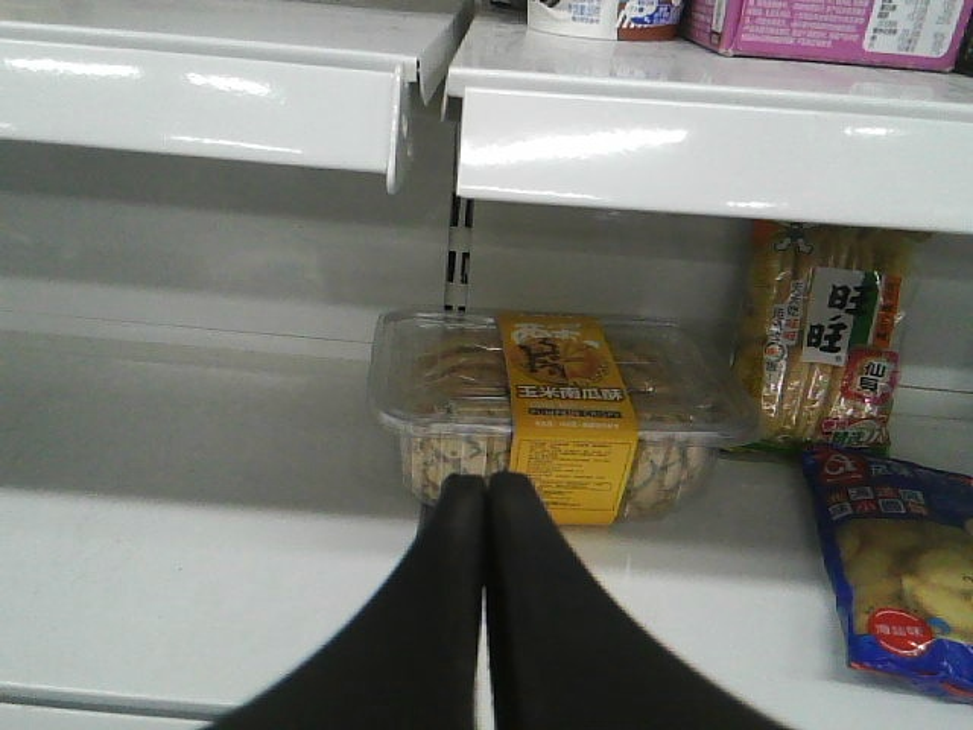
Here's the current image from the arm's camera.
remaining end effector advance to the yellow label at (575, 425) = 287 mm.
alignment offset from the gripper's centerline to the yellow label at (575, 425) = Right by 53 mm and down by 133 mm.
